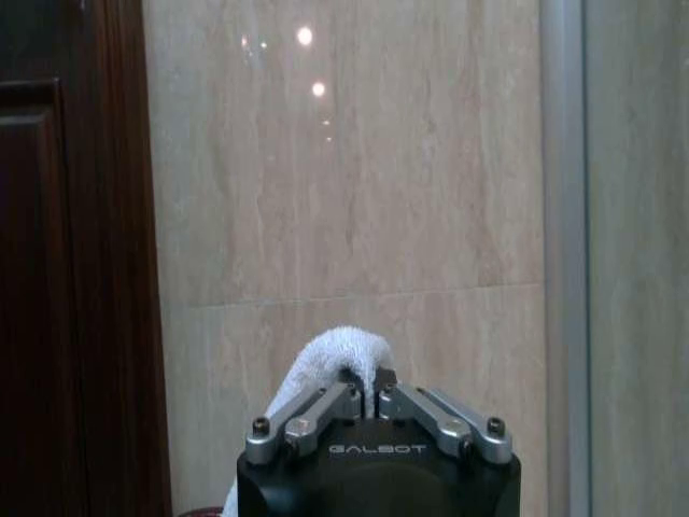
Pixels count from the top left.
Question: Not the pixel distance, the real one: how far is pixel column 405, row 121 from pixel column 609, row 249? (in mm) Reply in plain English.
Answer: distance from pixel column 405, row 121 to pixel column 609, row 249 is roughly 250 millimetres

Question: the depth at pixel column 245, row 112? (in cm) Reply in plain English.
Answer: Measured from the camera, pixel column 245, row 112 is 42.5 centimetres away.

